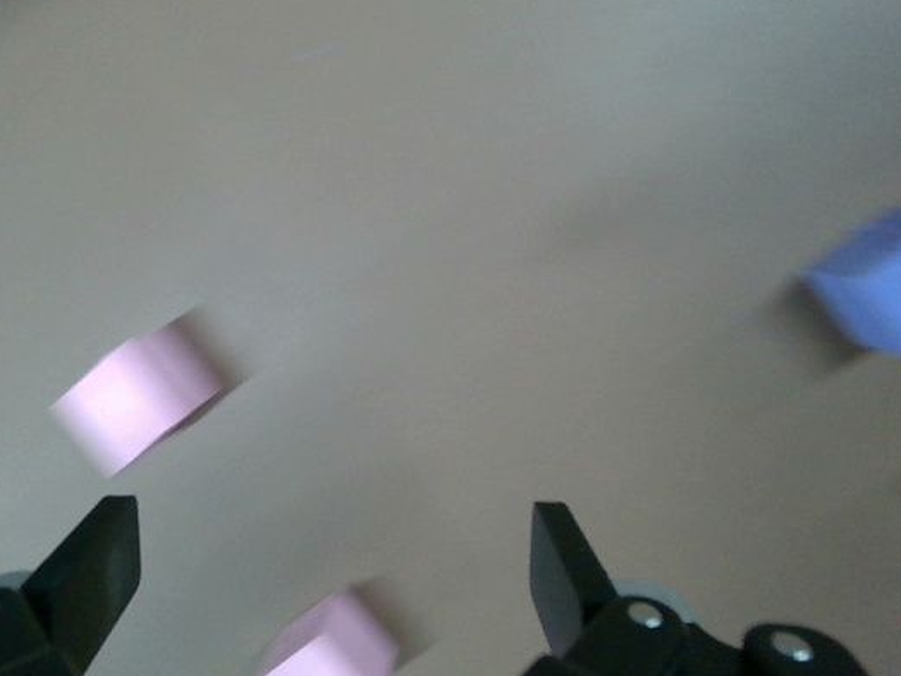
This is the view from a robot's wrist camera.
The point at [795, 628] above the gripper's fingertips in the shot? no
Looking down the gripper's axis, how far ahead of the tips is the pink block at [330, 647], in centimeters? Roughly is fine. 25cm
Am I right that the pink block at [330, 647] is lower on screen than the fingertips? yes
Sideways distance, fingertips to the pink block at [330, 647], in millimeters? left 21mm
